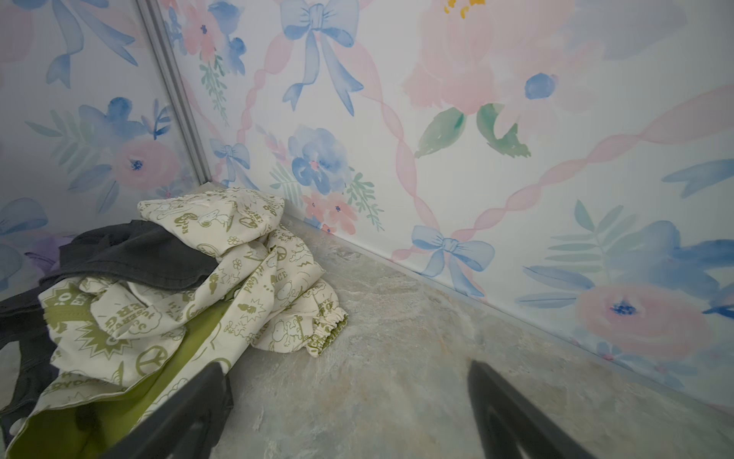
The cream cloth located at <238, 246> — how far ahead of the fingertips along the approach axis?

around 0.279 m

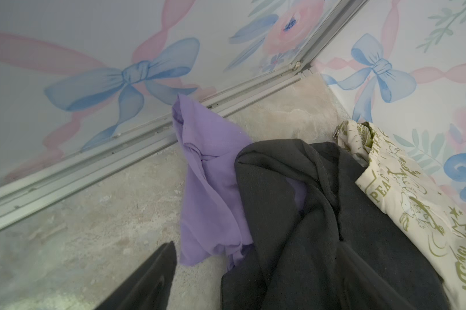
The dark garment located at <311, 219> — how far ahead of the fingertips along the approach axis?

around 0.089 m

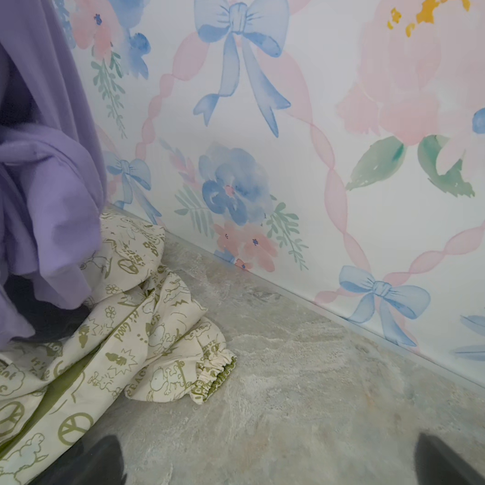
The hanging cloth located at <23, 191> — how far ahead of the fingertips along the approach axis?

around 0.178 m

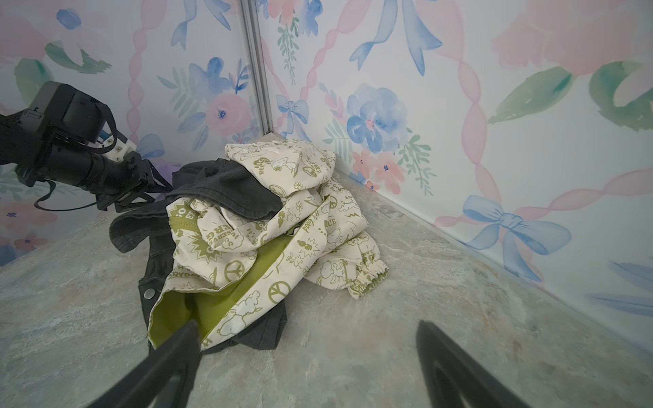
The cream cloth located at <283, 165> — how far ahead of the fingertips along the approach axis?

around 0.317 m

